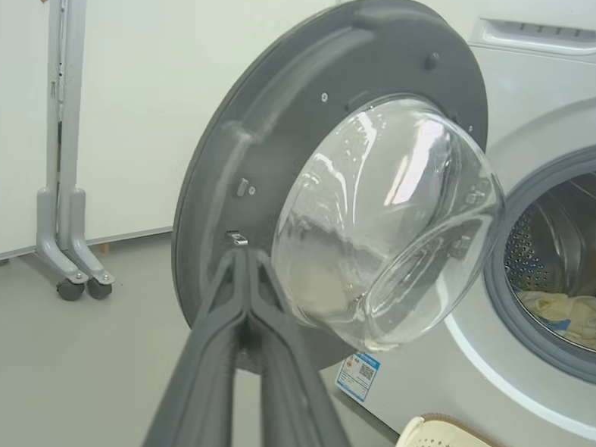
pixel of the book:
no book visible
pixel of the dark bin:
not visible
